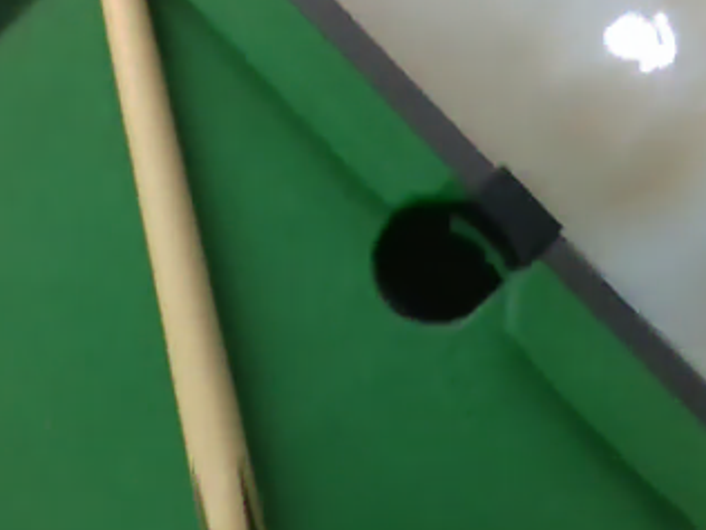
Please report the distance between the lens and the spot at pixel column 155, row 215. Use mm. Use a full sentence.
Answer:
Along the camera's viewing axis, the spot at pixel column 155, row 215 is 246 mm out.
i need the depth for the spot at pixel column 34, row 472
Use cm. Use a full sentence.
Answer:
The range from the camera to the spot at pixel column 34, row 472 is 27.2 cm.
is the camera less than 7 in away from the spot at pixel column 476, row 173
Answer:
Nope
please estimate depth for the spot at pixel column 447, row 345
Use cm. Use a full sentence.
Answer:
Looking through the camera, the spot at pixel column 447, row 345 is about 27.2 cm away.
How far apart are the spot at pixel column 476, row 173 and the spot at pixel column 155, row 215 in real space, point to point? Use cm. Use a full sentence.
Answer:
The vector from the spot at pixel column 476, row 173 to the spot at pixel column 155, row 215 has a length of 8.2 cm.
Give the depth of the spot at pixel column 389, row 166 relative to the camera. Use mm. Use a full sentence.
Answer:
The distance from the camera to the spot at pixel column 389, row 166 is 268 mm.
